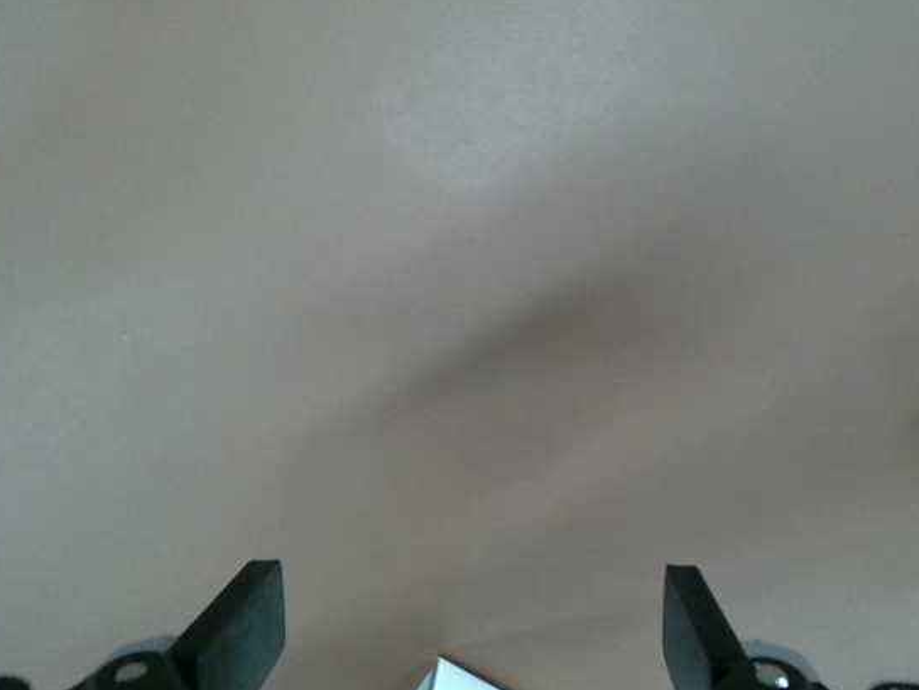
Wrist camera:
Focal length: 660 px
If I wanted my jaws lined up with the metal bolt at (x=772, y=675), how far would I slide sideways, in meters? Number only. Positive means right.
0.050
